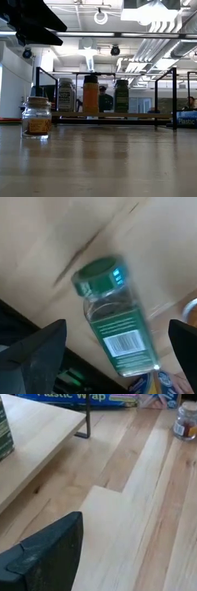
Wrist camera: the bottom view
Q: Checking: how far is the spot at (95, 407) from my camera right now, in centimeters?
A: 54.3
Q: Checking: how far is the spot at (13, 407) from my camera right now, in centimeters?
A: 45.7
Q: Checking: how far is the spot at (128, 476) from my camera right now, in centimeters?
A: 39.8
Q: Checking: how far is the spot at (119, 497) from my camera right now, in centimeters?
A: 37.0
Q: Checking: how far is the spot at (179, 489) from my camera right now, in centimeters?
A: 37.8
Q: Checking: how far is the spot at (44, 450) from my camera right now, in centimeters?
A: 37.3
